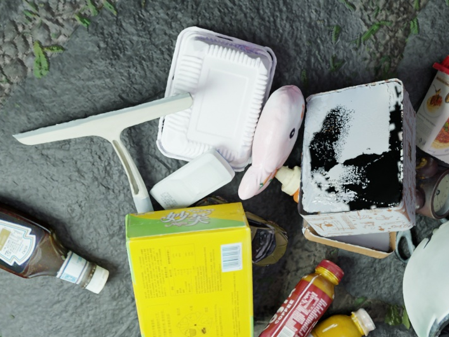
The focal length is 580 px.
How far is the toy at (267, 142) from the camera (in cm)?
77.0
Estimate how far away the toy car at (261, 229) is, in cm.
83.3
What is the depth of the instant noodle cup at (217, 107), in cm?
76.6
